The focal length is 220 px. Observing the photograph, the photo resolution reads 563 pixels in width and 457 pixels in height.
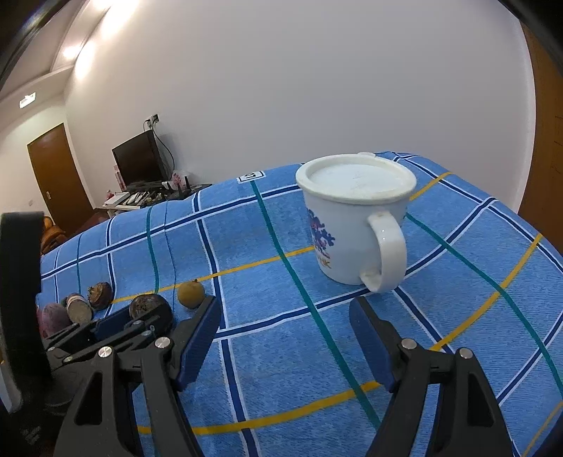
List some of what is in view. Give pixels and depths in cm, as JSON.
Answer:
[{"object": "lidded mug", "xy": [351, 225], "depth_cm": 14.9}]

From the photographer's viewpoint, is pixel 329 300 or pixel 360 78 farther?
pixel 360 78

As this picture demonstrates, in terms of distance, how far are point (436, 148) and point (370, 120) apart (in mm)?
362

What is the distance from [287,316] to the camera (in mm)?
176

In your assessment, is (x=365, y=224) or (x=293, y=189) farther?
(x=293, y=189)

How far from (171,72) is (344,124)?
1264mm

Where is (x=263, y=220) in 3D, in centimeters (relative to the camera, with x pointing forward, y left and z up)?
(25.7, 2.6, 2.6)

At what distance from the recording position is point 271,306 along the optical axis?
18.8 centimetres

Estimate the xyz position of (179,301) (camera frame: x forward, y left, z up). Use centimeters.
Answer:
(20.5, 11.2, -6.3)

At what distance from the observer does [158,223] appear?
25.1 cm

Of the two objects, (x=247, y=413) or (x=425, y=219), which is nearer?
(x=247, y=413)

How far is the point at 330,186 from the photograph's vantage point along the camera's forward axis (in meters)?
0.158

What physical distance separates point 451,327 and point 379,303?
7.2 centimetres

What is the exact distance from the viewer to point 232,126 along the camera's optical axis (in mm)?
1157

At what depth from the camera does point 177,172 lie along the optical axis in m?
1.510

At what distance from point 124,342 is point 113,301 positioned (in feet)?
0.595

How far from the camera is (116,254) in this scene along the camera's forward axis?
237 millimetres

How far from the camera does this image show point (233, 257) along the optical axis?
0.812 ft
